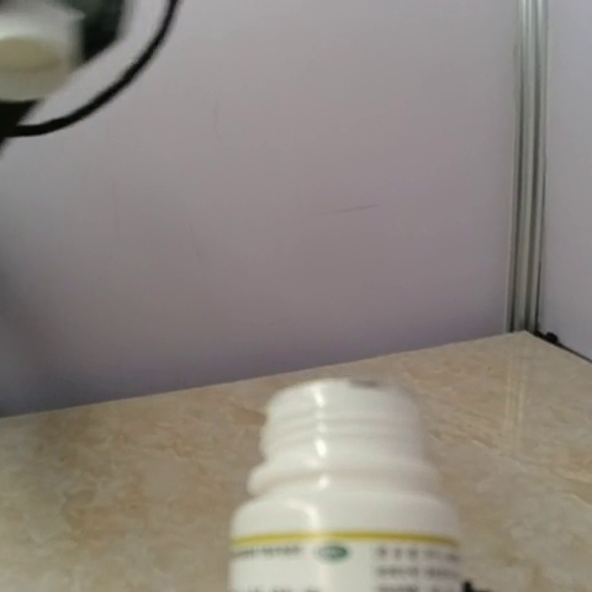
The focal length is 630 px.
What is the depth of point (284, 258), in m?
0.74
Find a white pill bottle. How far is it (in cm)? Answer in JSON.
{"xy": [347, 514], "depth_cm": 7.6}
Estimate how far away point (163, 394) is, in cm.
67.4
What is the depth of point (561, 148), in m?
0.78
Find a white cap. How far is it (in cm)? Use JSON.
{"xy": [15, 54], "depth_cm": 13.2}
